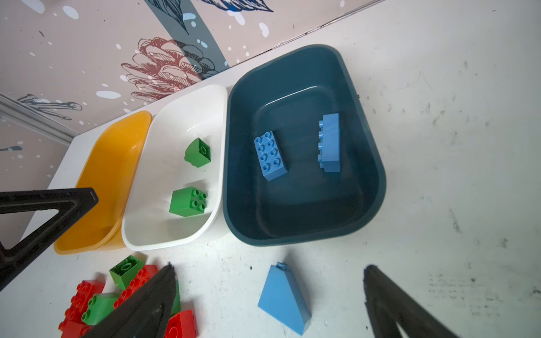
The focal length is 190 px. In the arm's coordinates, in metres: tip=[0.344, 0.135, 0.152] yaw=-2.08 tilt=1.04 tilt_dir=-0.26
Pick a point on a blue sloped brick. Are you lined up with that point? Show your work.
Blue sloped brick: pixel (285, 299)
Spot straight below the gripper: (319, 278)
Error right in the image ≈ -0.029 m
Error up in the image ≈ -0.016 m
Image right, in the arm's axes = (cos(yaw), sin(yaw)) = (cos(-2.08), sin(-2.08)) = (-0.487, -0.873)
Image up, in the arm's axes = (-sin(yaw), cos(yaw)) = (0.873, -0.487)
Move = error right × image right + error up × image up = -0.029 × (-0.487, -0.873) + (-0.016) × (0.873, -0.487) = (0.000, 0.033) m
Target = tip + move = (0.344, 0.135) + (0.000, 0.033) = (0.344, 0.168) m
Distance to move = √(0.000² + 0.033²) = 0.033 m
Lined up (within 0.02 m)? 0.033 ≥ 0.02, so no
